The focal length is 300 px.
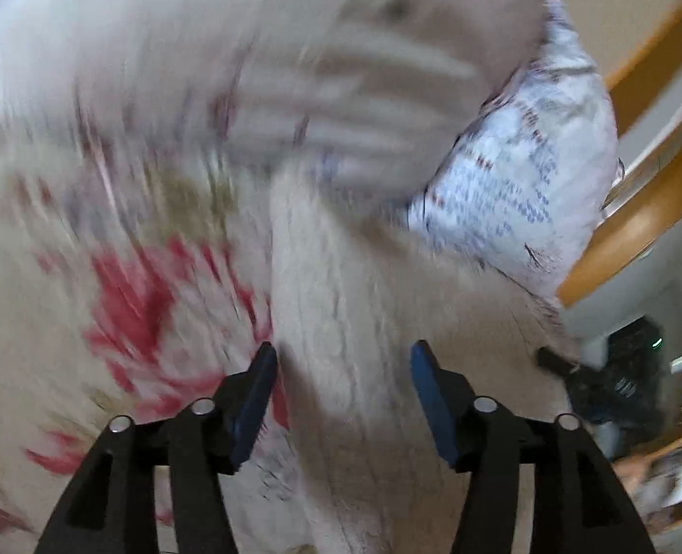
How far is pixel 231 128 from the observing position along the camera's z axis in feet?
0.585

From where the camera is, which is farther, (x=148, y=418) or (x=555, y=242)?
(x=555, y=242)

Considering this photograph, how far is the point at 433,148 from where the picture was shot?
265 mm

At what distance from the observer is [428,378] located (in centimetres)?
9.8

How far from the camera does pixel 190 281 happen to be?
14.8 cm

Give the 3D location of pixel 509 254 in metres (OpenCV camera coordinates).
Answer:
(0.226, -0.030, 0.357)

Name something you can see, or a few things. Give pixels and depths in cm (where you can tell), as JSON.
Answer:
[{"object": "floral bedspread", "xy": [103, 298], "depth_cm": 11.5}, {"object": "cream cable-knit sweater", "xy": [337, 298]}]

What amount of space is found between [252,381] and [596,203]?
1.846 feet

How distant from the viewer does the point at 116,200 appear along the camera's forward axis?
5.46 inches

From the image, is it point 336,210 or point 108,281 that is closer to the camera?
point 108,281

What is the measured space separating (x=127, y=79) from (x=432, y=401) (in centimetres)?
22.4

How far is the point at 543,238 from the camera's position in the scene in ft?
1.144

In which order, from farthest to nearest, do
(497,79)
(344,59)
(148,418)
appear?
(497,79), (344,59), (148,418)

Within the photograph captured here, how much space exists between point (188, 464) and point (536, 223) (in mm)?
421

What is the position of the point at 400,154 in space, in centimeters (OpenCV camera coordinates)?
(5.2, -10.8, 24.5)

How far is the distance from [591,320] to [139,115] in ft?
7.047

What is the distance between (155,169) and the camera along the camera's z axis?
163mm

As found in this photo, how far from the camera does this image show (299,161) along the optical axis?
225 millimetres
